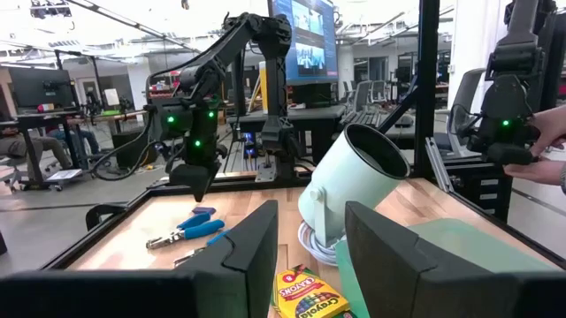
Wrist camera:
100 cm — is the spot at pixel <159, 240> closer than that to the camera?
yes

What's the depth to the spot at pixel <370, 248>?
8.1 cm

Is the spot at pixel <72, 187> or the spot at pixel <262, 286> the nearer one?
the spot at pixel <262, 286>

Give me the depth of the spot at pixel <240, 226>.
8.1 cm

How far is the spot at pixel <75, 20> from where the picture was taken?
416.9 cm

How far apart, point to point, are the spot at pixel <81, 56> and the spot at pixel <262, 286>?
542.9 cm

How far back from the lens is the spot at pixel <81, 56>?
425.9 cm

